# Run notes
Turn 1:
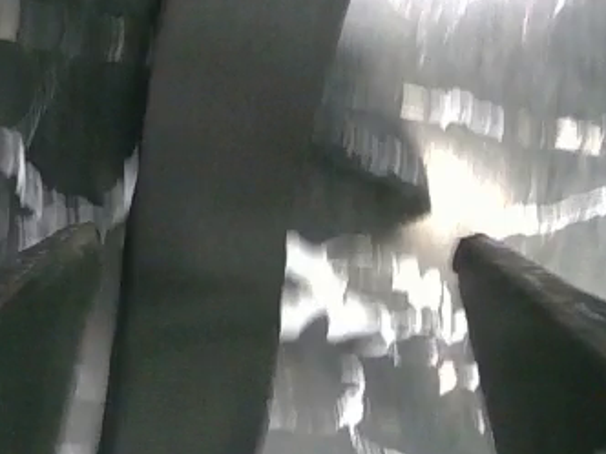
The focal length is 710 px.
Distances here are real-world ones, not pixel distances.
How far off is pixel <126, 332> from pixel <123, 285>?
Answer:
1 centimeter.
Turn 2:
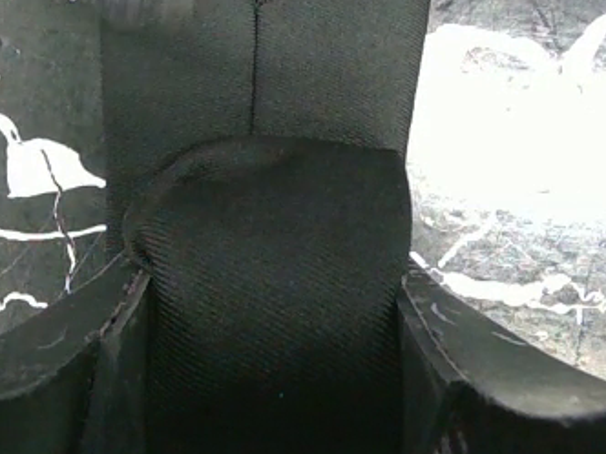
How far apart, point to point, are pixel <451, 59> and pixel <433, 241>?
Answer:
4 centimeters.
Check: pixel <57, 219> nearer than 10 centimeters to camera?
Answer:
Nope.
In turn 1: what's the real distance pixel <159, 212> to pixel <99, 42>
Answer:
4 centimeters.
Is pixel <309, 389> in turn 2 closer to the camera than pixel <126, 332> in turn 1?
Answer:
Yep.
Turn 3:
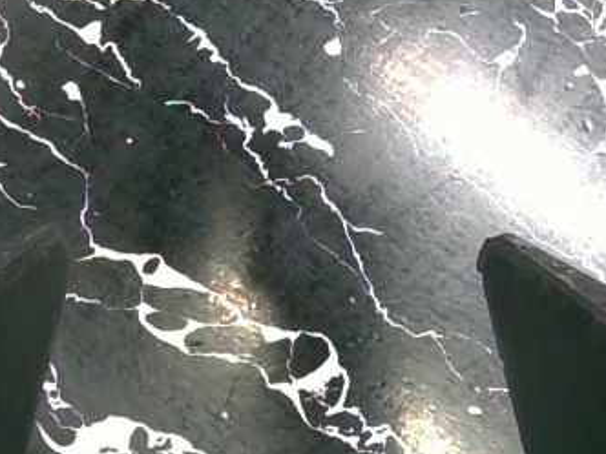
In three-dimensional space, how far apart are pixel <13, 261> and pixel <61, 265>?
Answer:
3 centimeters.
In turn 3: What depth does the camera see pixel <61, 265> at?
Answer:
15 centimeters.
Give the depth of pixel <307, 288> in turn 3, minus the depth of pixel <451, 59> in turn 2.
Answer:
10 centimeters.
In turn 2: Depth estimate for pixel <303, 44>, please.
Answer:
15 centimeters.
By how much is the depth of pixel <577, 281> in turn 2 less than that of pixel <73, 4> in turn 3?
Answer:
8 centimeters.
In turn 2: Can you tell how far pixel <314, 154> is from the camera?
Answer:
15 centimeters.
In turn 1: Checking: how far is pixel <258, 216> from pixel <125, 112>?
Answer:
4 centimeters.
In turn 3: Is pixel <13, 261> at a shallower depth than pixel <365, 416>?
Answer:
Yep.
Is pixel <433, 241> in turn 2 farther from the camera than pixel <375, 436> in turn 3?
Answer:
Nope.
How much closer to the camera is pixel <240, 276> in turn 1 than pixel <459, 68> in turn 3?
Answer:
8 centimeters.
